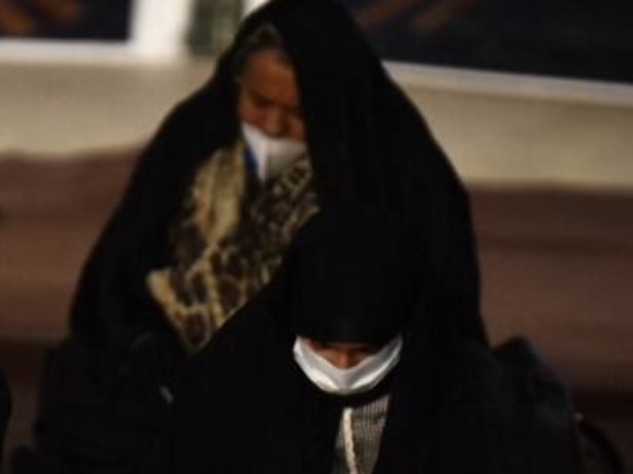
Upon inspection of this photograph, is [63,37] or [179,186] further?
[63,37]

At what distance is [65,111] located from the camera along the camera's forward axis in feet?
76.7

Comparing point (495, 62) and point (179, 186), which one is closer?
point (179, 186)

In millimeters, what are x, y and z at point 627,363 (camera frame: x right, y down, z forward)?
(818, 334, 15940)

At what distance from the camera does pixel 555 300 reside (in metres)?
17.8

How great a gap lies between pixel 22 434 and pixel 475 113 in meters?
9.77

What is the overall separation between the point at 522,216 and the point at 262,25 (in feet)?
28.4

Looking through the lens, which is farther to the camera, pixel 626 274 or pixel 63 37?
pixel 63 37

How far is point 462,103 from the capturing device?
23806 millimetres

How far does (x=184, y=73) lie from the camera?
24.6 meters

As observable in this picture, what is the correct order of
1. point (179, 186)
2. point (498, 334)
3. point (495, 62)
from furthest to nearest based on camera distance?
point (495, 62) > point (498, 334) > point (179, 186)

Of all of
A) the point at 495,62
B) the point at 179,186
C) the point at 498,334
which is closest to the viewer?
the point at 179,186

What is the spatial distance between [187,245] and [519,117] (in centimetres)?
1100

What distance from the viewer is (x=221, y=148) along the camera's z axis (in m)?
12.6

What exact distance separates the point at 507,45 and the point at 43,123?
102 inches

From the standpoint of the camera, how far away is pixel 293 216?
12.2 m

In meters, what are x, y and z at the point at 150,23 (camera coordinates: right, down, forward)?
(-0.70, -0.90, 25.41)

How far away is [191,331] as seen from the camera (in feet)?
40.8

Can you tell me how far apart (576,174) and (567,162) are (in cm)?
17

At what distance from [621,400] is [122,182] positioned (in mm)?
6323

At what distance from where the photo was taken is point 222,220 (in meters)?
12.4

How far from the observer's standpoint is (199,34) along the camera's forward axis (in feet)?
82.7

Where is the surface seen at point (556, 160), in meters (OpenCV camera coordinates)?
(0.89, -0.28, 22.42)
